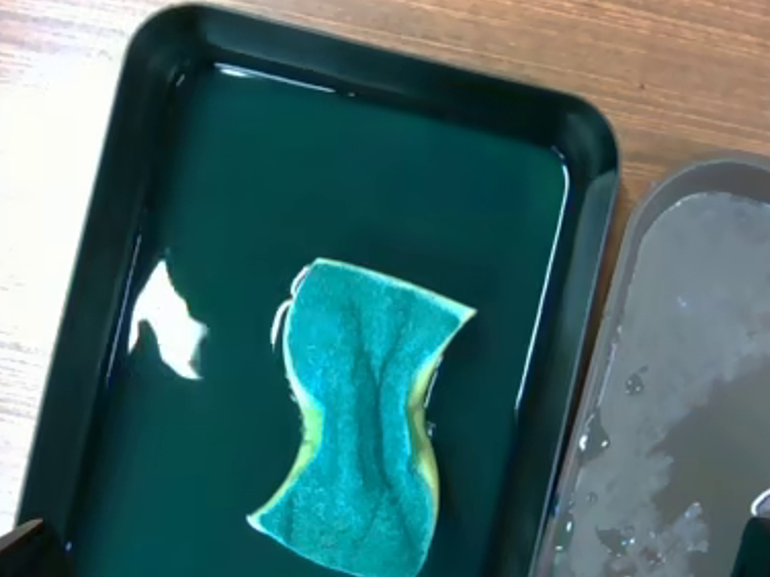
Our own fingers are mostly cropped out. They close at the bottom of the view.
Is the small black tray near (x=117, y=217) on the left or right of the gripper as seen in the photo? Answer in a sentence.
For alignment with the small black tray near (x=117, y=217), the direction of travel is left.
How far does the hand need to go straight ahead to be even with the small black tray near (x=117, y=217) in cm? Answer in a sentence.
In the pointing direction, the distance still to close between the jaws and the small black tray near (x=117, y=217) is 18.3 cm.
